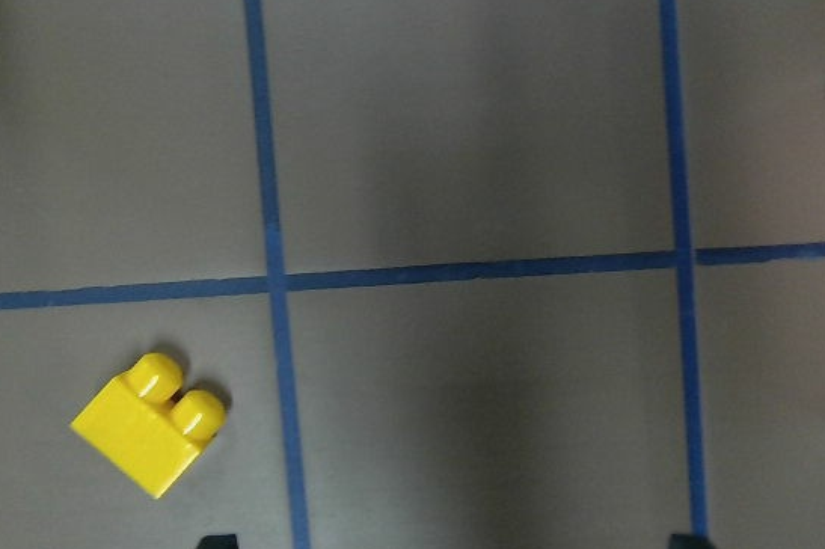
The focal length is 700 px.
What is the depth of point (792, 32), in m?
0.410
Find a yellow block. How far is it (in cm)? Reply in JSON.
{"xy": [150, 435], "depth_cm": 38.0}
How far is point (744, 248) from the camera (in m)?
0.416
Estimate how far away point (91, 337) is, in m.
0.407
